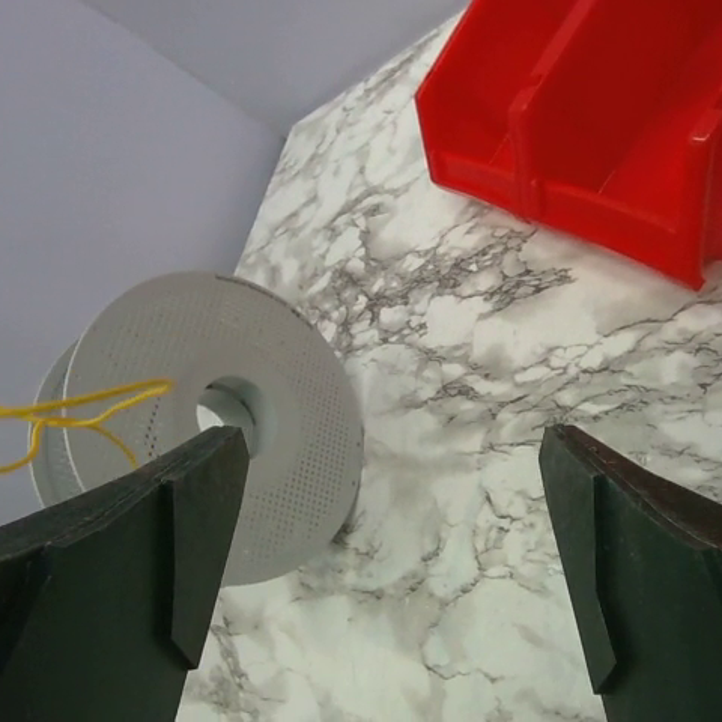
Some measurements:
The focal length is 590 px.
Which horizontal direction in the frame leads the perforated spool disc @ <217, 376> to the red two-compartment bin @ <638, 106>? Right.
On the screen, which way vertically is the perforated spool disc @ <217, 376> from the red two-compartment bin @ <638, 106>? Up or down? Down.
